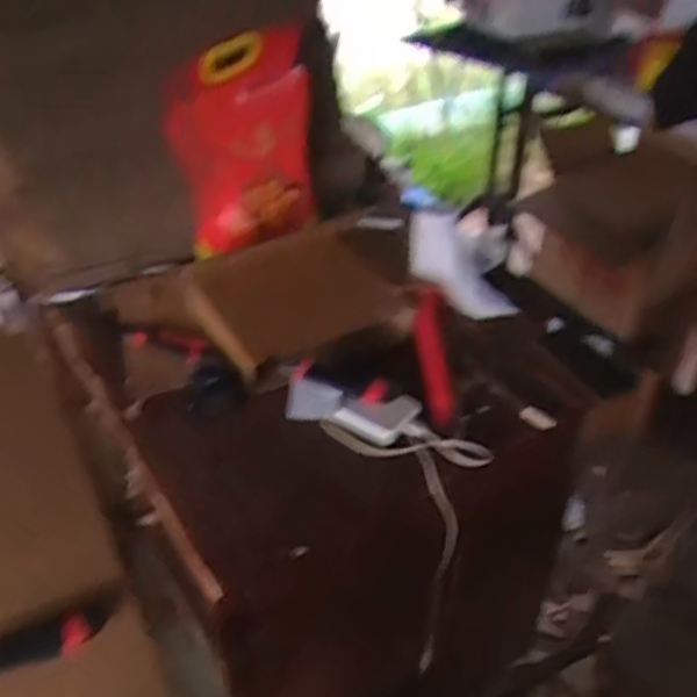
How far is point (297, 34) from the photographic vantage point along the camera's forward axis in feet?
3.806

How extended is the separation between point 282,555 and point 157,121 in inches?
28.36

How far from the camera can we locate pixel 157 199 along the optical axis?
4.213 ft

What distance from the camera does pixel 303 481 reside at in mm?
957

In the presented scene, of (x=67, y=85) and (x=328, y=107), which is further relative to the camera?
(x=328, y=107)

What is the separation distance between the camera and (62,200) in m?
1.306

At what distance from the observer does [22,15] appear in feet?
3.605

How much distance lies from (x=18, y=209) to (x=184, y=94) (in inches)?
16.68

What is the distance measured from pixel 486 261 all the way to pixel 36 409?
874mm

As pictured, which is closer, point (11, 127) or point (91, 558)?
point (91, 558)

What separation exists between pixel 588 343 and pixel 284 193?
0.595 m

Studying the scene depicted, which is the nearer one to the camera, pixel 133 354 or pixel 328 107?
pixel 133 354

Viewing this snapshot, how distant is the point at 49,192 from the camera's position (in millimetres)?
1300

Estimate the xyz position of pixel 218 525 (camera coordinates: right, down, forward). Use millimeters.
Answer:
(-164, 225, 926)

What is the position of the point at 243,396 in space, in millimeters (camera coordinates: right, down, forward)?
(-148, 68, 1030)

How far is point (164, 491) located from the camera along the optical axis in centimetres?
92.1

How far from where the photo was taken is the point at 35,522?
0.945 m

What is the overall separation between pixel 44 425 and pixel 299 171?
2.018 ft

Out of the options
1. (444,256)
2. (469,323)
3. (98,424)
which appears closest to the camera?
(98,424)

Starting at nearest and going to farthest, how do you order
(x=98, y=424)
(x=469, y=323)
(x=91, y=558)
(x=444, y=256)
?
1. (x=91, y=558)
2. (x=98, y=424)
3. (x=469, y=323)
4. (x=444, y=256)

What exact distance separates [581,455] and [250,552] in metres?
0.711

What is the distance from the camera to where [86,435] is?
41.81 inches

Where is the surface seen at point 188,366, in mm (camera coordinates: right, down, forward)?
(-242, 27, 1107)
